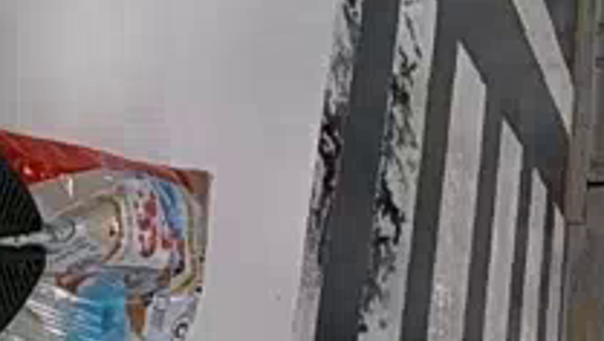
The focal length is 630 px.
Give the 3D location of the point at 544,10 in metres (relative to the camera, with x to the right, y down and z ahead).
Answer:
(1.895, -1.250, 5.330)

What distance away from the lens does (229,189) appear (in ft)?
1.59

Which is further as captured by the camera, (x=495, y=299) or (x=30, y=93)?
(x=495, y=299)

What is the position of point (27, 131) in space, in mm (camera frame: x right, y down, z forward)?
(-150, -22, 332)

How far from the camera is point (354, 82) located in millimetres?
2384

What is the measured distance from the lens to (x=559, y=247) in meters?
5.81

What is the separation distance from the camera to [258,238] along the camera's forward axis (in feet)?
1.69

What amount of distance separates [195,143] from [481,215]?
3.50m

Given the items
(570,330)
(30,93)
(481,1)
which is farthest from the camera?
(570,330)

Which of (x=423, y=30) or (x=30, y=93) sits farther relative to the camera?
(x=423, y=30)

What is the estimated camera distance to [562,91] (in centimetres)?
591.6

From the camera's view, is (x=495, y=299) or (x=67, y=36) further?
(x=495, y=299)

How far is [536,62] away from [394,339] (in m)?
3.17

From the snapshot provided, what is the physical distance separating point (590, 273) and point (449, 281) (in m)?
4.09

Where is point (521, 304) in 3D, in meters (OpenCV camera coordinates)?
(1.554, 0.970, 4.577)

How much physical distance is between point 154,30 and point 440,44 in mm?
2919

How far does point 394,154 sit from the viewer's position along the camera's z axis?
268.0 cm

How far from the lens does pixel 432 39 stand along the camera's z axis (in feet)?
10.23

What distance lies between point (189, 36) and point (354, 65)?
6.462 feet

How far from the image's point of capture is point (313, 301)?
6.803 feet

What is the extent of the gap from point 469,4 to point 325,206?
197.7 centimetres

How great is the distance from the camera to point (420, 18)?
9.768ft

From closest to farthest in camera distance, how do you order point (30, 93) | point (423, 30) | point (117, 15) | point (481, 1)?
point (30, 93) → point (117, 15) → point (423, 30) → point (481, 1)
